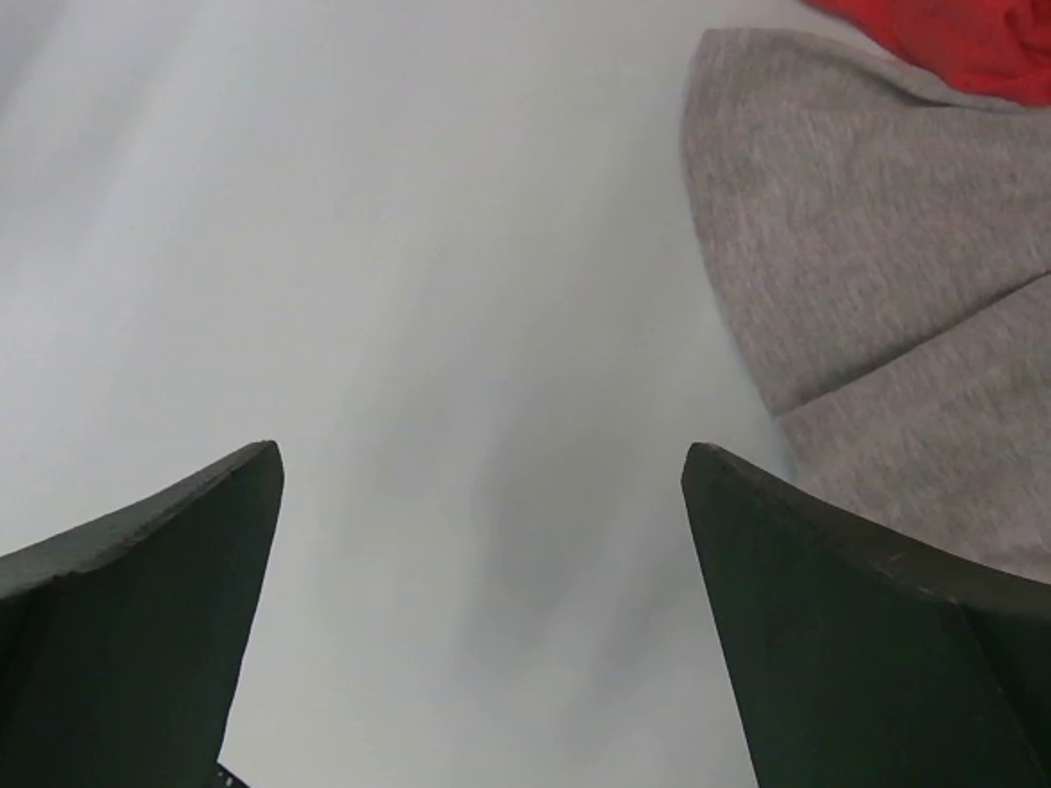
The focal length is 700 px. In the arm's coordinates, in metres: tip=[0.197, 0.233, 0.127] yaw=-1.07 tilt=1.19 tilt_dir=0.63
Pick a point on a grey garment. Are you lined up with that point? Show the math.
Grey garment: at (872, 271)
Spot straight below the gripper: (581, 512)
Offset right in the picture ≈ 0.103 m
Offset up in the picture ≈ 0.072 m
Picture right, in the arm's axes = (cos(yaw), sin(yaw)) = (cos(-1.07), sin(-1.07)) = (0.480, -0.877)
Picture up, in the arm's axes = (-sin(yaw), cos(yaw)) = (0.877, 0.480)
Move = offset right × picture right + offset up × picture up = 0.103 × (0.480, -0.877) + 0.072 × (0.877, 0.480) = (0.113, -0.056) m
Target = tip + move = (0.197, 0.233) + (0.113, -0.056) = (0.310, 0.177) m
Distance to move = √(0.113² + (-0.056)²) = 0.126 m
Lined up (within 0.02 m)? 0.126 ≥ 0.02, so no
